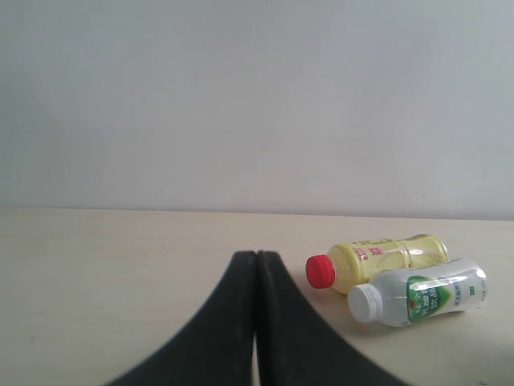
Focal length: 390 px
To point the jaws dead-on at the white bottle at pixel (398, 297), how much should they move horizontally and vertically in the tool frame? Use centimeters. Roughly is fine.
right 16 centimeters; down 21 centimeters

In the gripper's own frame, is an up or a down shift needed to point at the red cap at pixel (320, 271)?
down

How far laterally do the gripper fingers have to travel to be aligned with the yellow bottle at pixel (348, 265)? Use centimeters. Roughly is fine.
right 11 centimeters

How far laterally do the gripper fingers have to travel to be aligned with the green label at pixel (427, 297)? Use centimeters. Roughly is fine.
right 19 centimeters

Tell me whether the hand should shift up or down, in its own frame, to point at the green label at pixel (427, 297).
down

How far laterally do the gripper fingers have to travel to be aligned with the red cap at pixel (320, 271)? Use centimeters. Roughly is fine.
right 8 centimeters

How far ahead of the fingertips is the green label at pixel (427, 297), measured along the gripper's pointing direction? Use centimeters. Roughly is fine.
27 centimeters

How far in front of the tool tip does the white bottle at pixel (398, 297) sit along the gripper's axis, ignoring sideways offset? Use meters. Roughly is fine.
0.26 meters

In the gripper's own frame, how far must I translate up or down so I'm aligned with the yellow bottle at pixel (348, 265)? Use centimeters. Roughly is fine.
down 20 centimeters

